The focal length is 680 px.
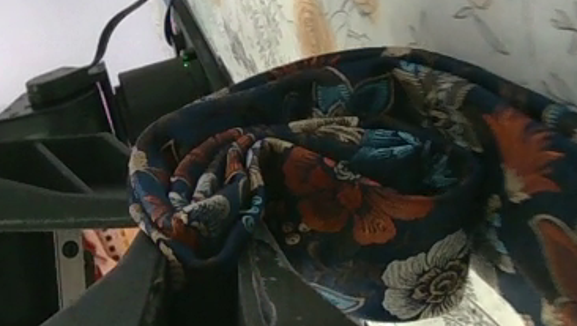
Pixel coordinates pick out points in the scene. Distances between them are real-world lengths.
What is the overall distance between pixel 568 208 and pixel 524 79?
0.085 ft

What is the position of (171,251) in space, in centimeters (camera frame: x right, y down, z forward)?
(-2.0, 1.5, 11.2)

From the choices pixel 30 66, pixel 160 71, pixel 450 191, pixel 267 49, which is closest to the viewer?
pixel 450 191

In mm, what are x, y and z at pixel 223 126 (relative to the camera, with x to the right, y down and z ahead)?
(-15, -8, 151)

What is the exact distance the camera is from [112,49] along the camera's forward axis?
78.0 centimetres

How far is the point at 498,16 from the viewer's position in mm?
132

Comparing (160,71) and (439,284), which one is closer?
(439,284)

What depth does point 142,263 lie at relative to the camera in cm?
10.4

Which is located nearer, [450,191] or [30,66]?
[450,191]

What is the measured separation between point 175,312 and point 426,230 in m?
0.053

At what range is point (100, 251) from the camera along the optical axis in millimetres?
223

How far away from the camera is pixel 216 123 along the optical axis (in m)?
0.151

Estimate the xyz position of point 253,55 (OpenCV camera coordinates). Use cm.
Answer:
(-1.9, -5.5, 34.8)

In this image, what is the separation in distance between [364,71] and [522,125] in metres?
0.041

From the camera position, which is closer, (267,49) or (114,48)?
(267,49)

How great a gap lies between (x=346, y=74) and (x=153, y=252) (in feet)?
0.219

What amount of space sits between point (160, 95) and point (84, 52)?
34.8 cm

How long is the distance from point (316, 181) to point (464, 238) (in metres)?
0.033

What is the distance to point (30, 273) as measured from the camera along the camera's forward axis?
0.723 feet

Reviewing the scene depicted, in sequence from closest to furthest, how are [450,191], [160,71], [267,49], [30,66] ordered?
[450,191], [267,49], [160,71], [30,66]

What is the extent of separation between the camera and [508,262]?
140mm

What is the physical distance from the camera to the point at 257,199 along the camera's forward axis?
0.415 feet

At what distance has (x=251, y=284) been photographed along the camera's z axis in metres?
0.098
